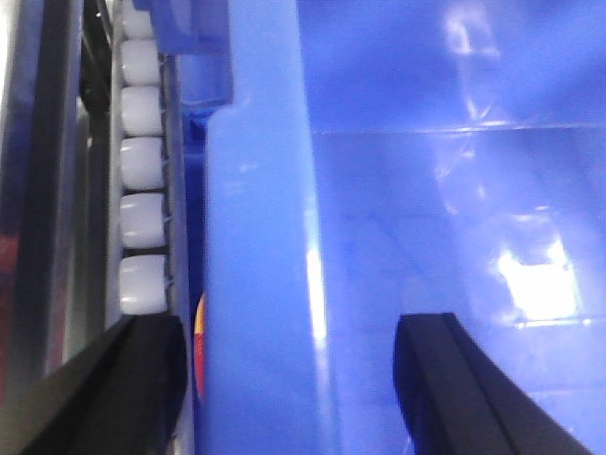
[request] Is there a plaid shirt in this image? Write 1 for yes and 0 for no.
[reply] 0
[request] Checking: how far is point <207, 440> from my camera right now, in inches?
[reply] 3.4 inches
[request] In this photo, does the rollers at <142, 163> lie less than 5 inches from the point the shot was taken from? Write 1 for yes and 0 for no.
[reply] 0
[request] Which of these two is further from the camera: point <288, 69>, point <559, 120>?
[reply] point <559, 120>
